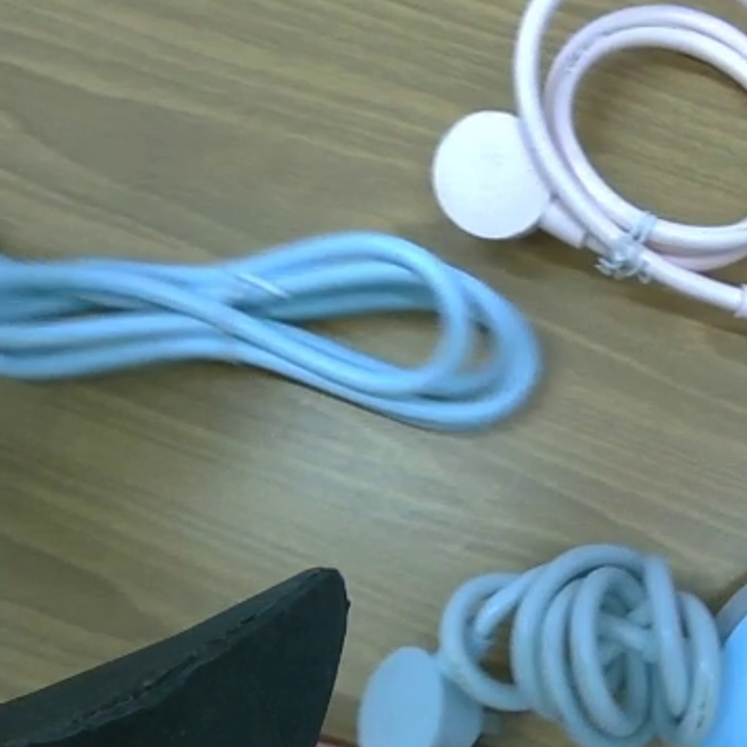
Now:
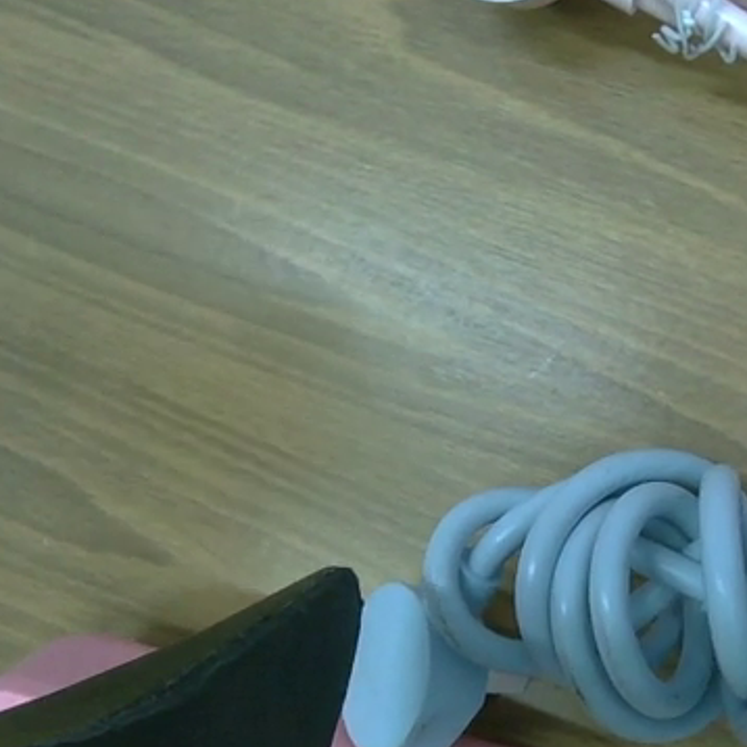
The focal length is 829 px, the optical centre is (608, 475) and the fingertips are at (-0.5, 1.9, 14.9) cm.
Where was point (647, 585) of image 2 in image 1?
[604, 641]
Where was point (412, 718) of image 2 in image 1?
[427, 746]
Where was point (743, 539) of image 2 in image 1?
[677, 602]
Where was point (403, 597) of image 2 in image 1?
[419, 656]
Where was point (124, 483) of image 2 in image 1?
[157, 582]
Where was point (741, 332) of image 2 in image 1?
[655, 461]
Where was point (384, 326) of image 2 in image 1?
[388, 455]
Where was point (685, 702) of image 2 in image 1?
[633, 724]
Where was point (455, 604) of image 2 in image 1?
[462, 657]
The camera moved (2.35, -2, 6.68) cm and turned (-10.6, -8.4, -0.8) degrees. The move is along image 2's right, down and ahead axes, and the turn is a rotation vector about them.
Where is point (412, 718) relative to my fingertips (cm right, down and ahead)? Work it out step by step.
Match in image 1: (427, 746)
Lens distortion: small
With the camera's turn undone = (427, 746) rotated by (10.6, 8.4, 0.8) degrees = (554, 579)
Parallax in x = 554 - 412 = 142 px
Pixels from centre = 554 - 608 = -54 px
Depth = (focal length · move right - pixels from centre · move ahead) / parallax = (829 · 2.35 - (-54) · 6.68) / 142 = (1948.15 - (-360.72)) / 142 = 2308.87 / 142 = 16.3 cm
Right of the camera = (x - centre x) · depth / focal length = (412 - 608) · 16.3 / 829 = -3.9 cm
Down from the camera = (y - centre y) · depth / focal length = (718 - 475) · 16.3 / 829 = 4.8 cm
From the fingertips = (right, down, depth) - fingertips = (-3.9, 4.8, 16.3) - (-0.5, 1.9, 14.9) = (-3.4, 2.9, 1.4) cm
Between the fingers? no
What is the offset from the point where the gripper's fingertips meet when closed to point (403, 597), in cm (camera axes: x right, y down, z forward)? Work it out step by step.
Match in image 1: (419, 656)
Lens distortion: small
With the camera's turn undone = (419, 656) rotated by (10.6, 8.4, 0.8) degrees = (545, 496)
Parallax in x = 545 - 403 = 142 px
Pixels from centre = 545 - 608 = -63 px
Depth = (focal length · move right - pixels from centre · move ahead) / parallax = (829 · 2.35 - (-63) · 6.68) / 142 = (1948.15 - (-420.84)) / 142 = 2368.99 / 142 = 16.7 cm
Right of the camera = (x - centre x) · depth / focal length = (403 - 608) · 16.7 / 829 = -4.1 cm
Down from the camera = (y - centre y) · depth / focal length = (597 - 475) · 16.7 / 829 = 2.5 cm
From the fingertips = (right, down, depth) - fingertips = (-4.1, 2.5, 16.7) - (-0.5, 1.9, 14.9) = (-3.6, 0.6, 1.8) cm
Between the fingers? maybe
